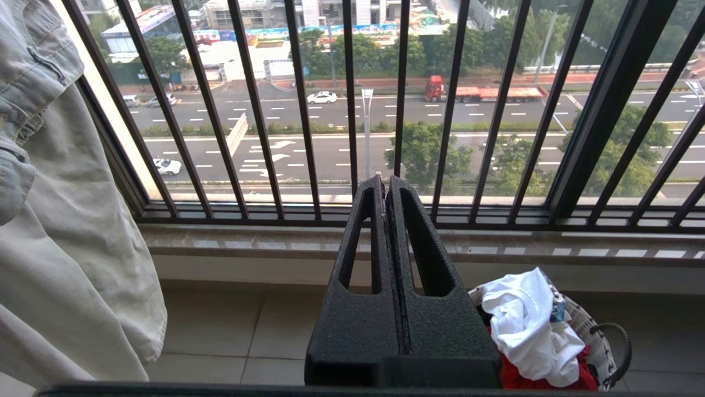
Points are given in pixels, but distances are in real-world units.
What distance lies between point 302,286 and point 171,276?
0.51m

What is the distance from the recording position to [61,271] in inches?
20.05

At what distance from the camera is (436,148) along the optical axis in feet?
3.57

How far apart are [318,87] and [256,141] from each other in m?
0.29

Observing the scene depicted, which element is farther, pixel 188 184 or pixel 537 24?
pixel 188 184

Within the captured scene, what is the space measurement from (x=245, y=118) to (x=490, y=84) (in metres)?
0.70

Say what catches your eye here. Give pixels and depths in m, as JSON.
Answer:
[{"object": "basket", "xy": [597, 342], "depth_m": 0.884}, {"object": "garment", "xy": [528, 325], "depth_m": 0.807}]

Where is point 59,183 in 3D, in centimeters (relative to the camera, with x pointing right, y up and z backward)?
(-47.5, 3.2, -57.9)

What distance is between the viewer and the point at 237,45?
0.92 metres

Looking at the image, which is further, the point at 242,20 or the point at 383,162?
the point at 383,162

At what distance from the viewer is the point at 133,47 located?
3.160ft

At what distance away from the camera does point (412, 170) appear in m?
1.15

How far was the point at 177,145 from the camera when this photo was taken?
1.16m

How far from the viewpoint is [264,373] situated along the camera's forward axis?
1.16m

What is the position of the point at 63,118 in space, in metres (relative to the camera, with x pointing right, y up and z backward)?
(-0.473, 0.138, -0.584)

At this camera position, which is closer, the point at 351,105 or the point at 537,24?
the point at 537,24

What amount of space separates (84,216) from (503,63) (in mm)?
951

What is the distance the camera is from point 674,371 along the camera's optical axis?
1.13 metres
